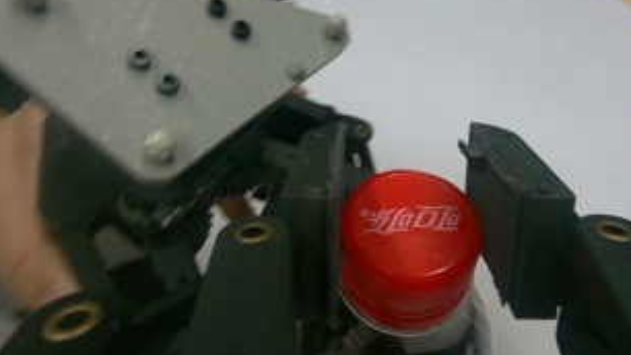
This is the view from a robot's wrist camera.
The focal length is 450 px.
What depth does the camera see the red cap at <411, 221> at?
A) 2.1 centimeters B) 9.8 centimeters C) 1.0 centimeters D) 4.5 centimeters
B)
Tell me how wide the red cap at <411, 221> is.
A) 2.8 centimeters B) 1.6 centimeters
A)
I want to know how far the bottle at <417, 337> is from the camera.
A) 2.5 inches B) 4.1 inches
B)
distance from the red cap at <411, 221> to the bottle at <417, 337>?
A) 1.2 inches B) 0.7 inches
A)
